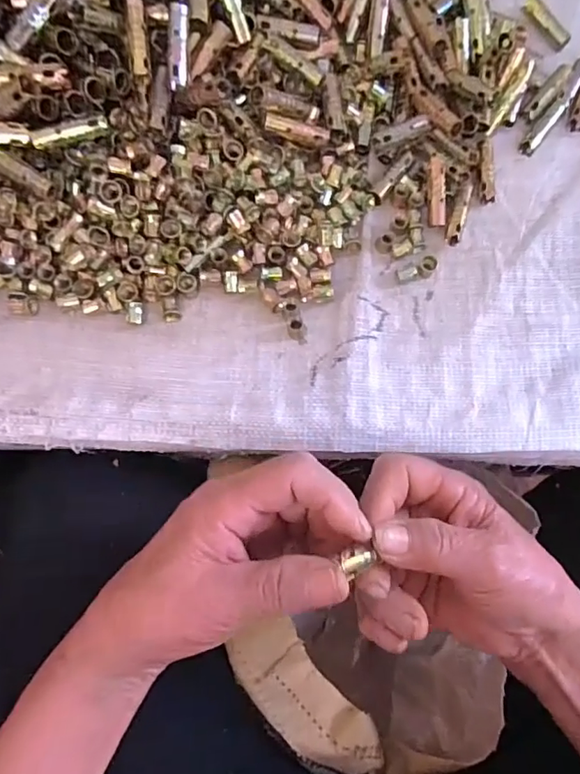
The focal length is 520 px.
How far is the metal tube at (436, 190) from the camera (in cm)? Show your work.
Endpoints: (436, 154), (436, 227)
Physical size ≈ 4.7 cm
Size in pixels = 227 - 154 = 73 px
Depth = focal length · physical size / size in pixels = 520 · 4.7 / 73 = 33.5 cm
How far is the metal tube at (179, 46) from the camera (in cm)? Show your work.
Endpoints: (178, 0), (177, 91)
Physical size ≈ 5.1 cm
Size in pixels = √((178 - 177)² + (91 - 0)²) = 91 px
Depth = focal length · physical size / size in pixels = 520 · 5.1 / 91 = 29.1 cm
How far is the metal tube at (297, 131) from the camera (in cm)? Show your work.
Endpoints: (264, 122), (329, 141)
Physical size ≈ 4.2 cm
Size in pixels = √((329 - 264)² + (141 - 122)²) = 68 px
Depth = focal length · physical size / size in pixels = 520 · 4.2 / 68 = 32.1 cm
